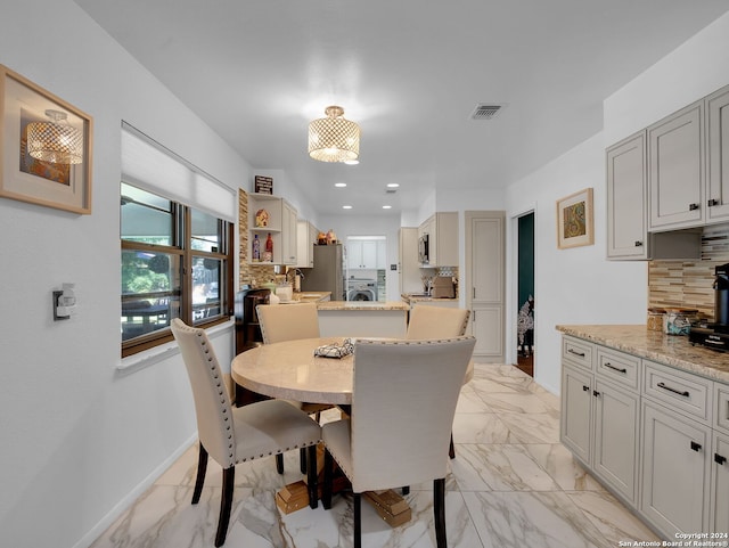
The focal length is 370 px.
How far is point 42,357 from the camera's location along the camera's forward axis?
1.45m

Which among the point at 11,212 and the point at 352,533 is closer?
the point at 11,212

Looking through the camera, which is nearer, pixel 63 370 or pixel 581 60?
pixel 63 370

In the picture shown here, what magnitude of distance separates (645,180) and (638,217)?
0.66 feet

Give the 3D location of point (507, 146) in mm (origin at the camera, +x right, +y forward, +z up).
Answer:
(1302, 3396, 1162)

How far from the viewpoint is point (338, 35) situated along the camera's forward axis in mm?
1817

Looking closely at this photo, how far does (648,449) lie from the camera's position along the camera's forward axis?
1.69 metres

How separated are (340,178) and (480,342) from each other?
282cm

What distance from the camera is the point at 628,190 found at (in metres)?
2.18

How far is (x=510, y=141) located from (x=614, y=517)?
9.08 feet

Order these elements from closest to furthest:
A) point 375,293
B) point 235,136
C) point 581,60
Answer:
point 581,60 < point 235,136 < point 375,293

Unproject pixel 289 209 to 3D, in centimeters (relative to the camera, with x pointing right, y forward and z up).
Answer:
(-87, 434, 75)

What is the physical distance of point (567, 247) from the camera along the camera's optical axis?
349 cm

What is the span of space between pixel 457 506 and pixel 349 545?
0.63 metres

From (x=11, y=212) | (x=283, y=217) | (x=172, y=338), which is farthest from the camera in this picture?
(x=283, y=217)

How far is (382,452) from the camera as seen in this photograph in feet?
4.77

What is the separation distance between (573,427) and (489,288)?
2803 mm

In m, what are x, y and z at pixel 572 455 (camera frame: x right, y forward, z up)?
(1.37, 2.45, -1.19)

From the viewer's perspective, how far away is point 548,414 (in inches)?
127

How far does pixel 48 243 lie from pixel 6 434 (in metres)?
0.71

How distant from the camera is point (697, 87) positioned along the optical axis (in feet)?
5.97

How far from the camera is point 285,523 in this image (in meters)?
1.81

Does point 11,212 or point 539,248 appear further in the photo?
point 539,248
